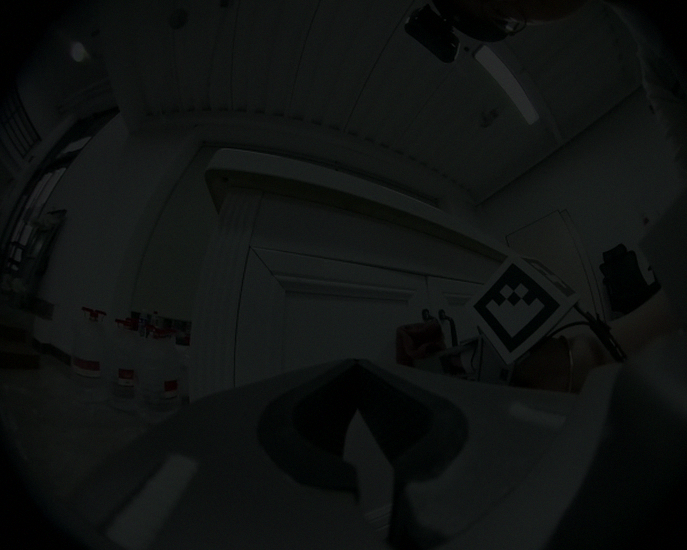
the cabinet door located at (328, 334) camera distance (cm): 21
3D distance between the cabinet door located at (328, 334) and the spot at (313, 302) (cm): 4
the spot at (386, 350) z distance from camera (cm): 23
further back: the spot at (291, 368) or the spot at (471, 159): spot at (471, 159)
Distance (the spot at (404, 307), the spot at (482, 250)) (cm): 34
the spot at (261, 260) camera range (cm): 20
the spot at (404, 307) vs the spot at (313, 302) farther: spot at (404, 307)
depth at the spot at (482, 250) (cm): 40
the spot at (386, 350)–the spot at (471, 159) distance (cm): 311
